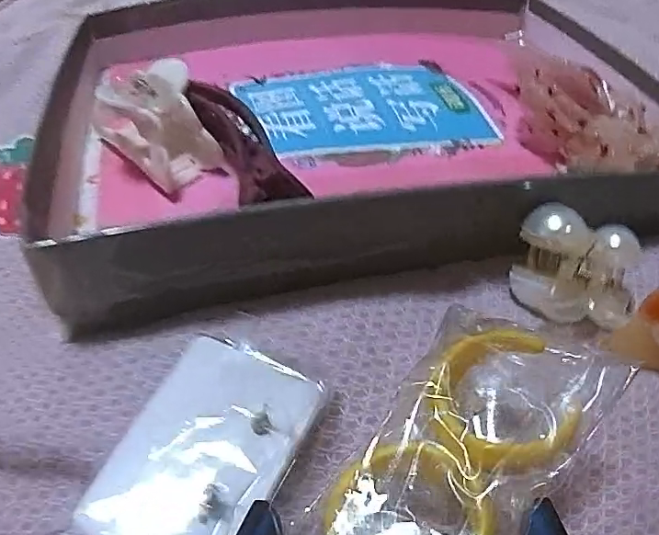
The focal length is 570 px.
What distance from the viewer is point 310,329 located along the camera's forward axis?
0.173 m

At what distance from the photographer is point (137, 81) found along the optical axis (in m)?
0.224

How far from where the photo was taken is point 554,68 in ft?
0.847

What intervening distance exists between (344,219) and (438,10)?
26.4 centimetres

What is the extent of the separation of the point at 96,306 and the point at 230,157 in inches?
3.37

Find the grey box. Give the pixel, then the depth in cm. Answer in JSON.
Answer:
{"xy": [362, 244], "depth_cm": 17.9}

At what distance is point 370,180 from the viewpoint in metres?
0.233

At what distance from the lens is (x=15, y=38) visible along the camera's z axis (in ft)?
1.134

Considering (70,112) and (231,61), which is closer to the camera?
(70,112)

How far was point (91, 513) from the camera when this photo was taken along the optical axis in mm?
115

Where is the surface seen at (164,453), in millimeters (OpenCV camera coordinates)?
(-41, 43, 128)

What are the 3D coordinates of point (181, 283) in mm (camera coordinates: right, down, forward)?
(-45, 4, 170)

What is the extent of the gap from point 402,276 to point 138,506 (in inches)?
4.53

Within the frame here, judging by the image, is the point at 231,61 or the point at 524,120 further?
the point at 231,61

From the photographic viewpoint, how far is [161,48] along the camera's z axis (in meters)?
0.325

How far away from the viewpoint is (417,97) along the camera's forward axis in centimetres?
28.6

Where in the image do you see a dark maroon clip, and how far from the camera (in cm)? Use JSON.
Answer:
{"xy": [252, 152], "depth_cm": 19.9}

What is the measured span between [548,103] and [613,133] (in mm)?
35

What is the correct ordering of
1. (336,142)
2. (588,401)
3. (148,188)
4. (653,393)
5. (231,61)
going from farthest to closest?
(231,61), (336,142), (148,188), (653,393), (588,401)
